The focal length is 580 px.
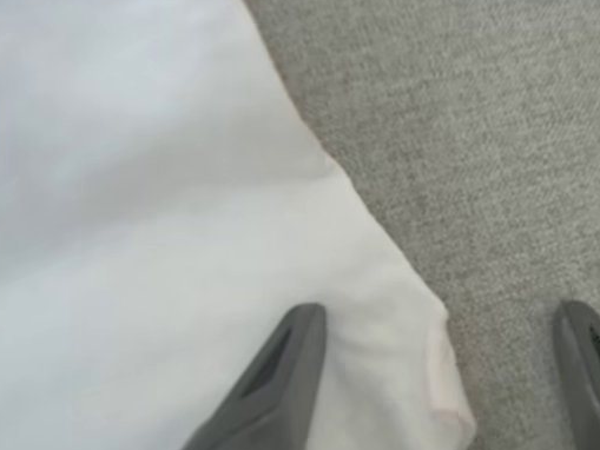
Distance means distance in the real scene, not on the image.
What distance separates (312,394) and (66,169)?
5.7 centimetres

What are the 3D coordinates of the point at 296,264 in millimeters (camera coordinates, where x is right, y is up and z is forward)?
(0, -7, 103)

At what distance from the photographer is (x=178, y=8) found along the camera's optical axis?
122 mm

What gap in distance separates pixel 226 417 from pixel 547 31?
92 millimetres

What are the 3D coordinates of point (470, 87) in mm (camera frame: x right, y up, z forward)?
(32, 26, 109)

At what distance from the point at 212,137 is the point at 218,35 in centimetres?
2.0

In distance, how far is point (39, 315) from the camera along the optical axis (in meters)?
0.11

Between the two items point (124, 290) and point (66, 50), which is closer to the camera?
point (124, 290)

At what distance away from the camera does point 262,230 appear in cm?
10.7

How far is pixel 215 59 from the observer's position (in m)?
0.12

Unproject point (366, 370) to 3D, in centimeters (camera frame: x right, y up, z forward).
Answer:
(1.0, -2.4, 9.4)

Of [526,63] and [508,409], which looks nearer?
[508,409]

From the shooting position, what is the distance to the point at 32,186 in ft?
0.37

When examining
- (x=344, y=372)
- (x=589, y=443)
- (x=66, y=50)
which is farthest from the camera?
(x=66, y=50)

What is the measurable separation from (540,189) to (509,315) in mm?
24

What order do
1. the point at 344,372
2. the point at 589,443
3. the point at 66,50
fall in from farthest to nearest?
the point at 66,50
the point at 344,372
the point at 589,443

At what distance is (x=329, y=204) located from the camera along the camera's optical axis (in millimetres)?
106

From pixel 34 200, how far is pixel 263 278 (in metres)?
0.04

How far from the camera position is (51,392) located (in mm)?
101

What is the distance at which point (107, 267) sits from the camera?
108 mm

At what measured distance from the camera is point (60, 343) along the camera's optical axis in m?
0.10

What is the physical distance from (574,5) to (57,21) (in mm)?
100
